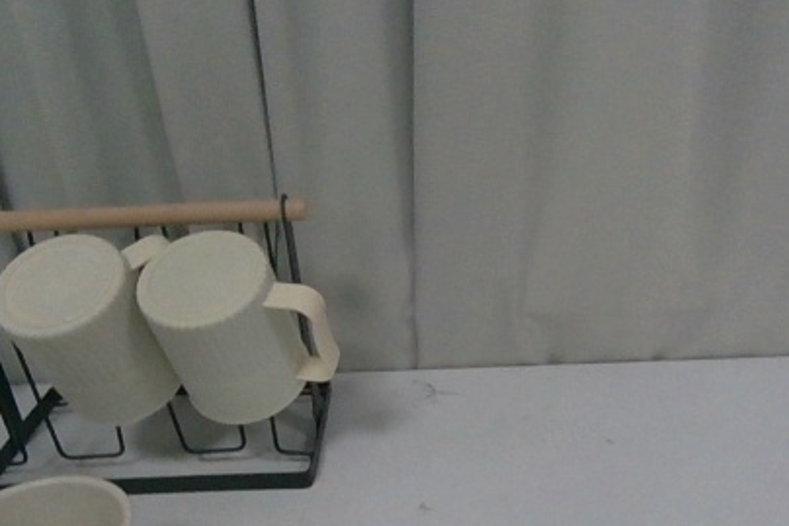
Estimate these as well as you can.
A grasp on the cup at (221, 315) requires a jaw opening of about 8.7 centimetres.
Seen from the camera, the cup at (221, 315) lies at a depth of 42.4 centimetres.
